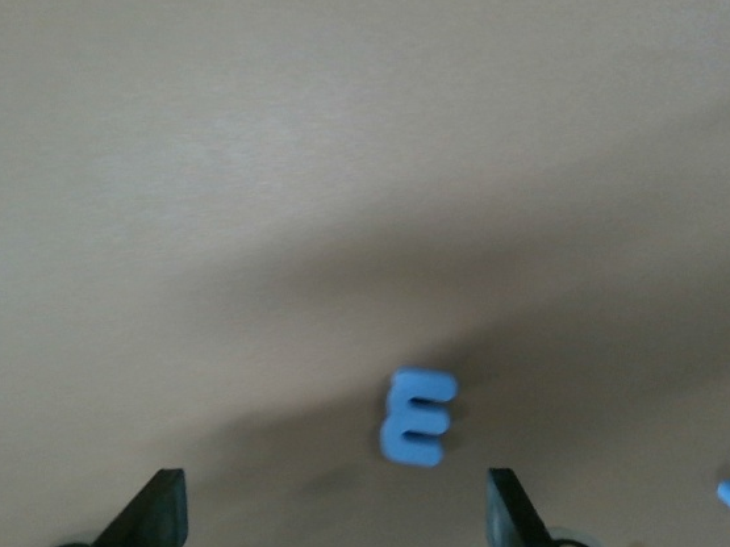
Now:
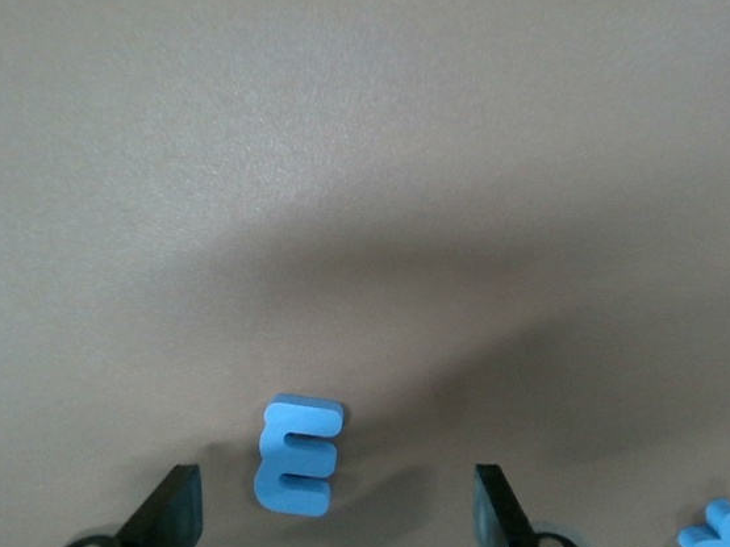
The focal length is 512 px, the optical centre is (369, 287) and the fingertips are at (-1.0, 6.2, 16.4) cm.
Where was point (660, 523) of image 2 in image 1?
[702, 477]
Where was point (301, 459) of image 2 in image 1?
[420, 420]
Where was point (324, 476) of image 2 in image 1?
[438, 433]
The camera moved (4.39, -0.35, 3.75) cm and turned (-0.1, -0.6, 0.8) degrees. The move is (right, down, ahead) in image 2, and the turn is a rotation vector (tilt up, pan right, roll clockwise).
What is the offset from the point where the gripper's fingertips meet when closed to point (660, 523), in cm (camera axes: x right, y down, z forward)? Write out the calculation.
Same point in image 1: (702, 477)
Lens distortion: small
Without the rotation = (702, 477) rotated by (0.1, 0.6, -0.8) degrees = (712, 473)
Disparity in x = 712 - 660 = 52 px
Pixels from centre = 712 - 369 = 343 px
Depth = (focal length * move right - pixels from centre * move ahead) / disparity = (512 * 4.39 - 343 * 3.75) / 52 = (2247.68 - 1286.25) / 52 = 961.43 / 52 = 18.5 cm
Right of the camera ≈ 10.7 cm
Down from the camera ≈ 8.7 cm
From the fingertips = (right, down, depth) - fingertips = (10.7, 8.7, 18.5) - (-1.0, 6.2, 16.4) = (11.7, 2.5, 2.1) cm
Between the fingers? no
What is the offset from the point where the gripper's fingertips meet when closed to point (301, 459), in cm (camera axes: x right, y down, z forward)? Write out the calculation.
Same point in image 1: (420, 420)
Lens distortion: small
Without the rotation = (420, 420) rotated by (0.1, 0.6, -0.8) degrees = (427, 418)
Disparity in x = 427 - 301 = 126 px
Pixels from centre = 427 - 369 = 58 px
Depth = (focal length * move right - pixels from centre * move ahead) / disparity = (512 * 4.39 - 58 * 3.75) / 126 = (2247.68 - 217.5) / 126 = 2030.18 / 126 = 16.1 cm
Right of the camera = (x - centre x) * depth / focal length = (301 - 369) * 16.1 / 512 = -2.1 cm
Down from the camera = (y - centre y) * depth / focal length = (459 - 287) * 16.1 / 512 = 5.4 cm
From the fingertips = (right, down, depth) - fingertips = (-2.1, 5.4, 16.1) - (-1.0, 6.2, 16.4) = (-1.1, -0.8, -0.3) cm
Between the fingers? yes
